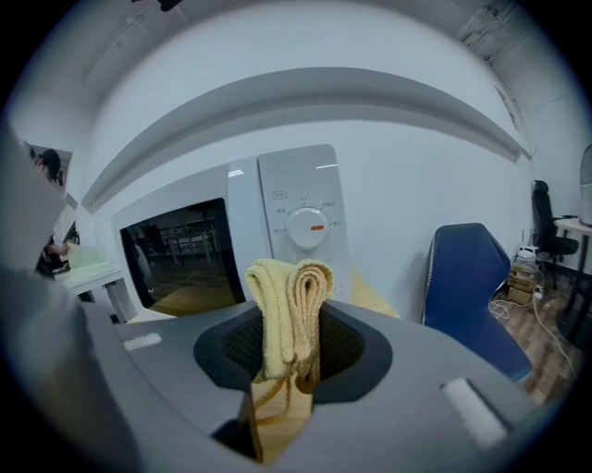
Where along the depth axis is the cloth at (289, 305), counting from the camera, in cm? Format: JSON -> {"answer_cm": 9}
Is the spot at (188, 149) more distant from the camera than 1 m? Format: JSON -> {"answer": false}
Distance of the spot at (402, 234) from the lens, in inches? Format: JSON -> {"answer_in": 21}
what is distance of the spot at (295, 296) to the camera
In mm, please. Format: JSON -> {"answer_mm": 92}
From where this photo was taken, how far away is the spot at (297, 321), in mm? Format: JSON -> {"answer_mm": 86}
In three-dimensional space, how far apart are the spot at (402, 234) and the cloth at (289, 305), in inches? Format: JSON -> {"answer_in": 26}
